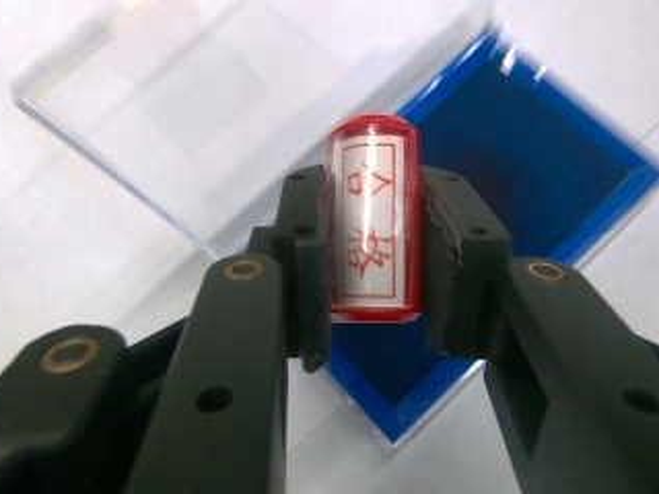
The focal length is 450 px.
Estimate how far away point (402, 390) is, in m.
0.148
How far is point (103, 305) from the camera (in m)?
0.178
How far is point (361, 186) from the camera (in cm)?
10.2
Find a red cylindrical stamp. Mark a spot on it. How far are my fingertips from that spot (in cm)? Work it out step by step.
Where the fingertips would meet: at (359, 227), depth: about 10.8 cm
Red cylindrical stamp: at (373, 169), depth: about 10.2 cm
Ahead = object depth - fingertip depth = 10.2 - 10.8 = -0.6 cm
Right of the fingertips: about 0.3 cm
Down from the fingertips: about -1.3 cm
Straight-line distance = sqrt(ahead^2 + right^2 + down^2) = sqrt((-0.6)^2 + 0.3^2 + (-1.3)^2) = 1.5 cm
